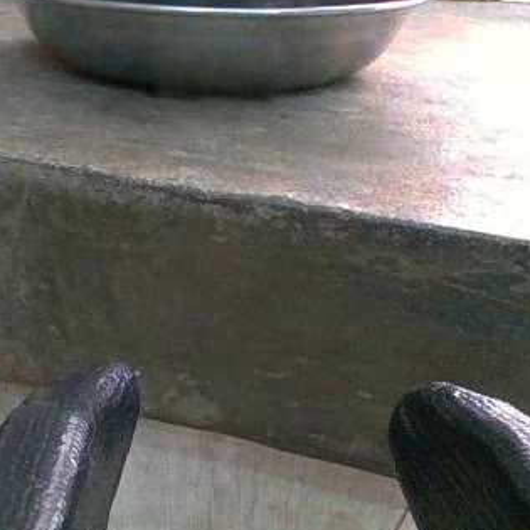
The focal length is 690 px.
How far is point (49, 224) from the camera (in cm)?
18.3
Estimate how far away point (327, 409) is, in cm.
18.8
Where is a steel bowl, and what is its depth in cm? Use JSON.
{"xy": [312, 39], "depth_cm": 21.6}
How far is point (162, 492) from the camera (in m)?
0.252
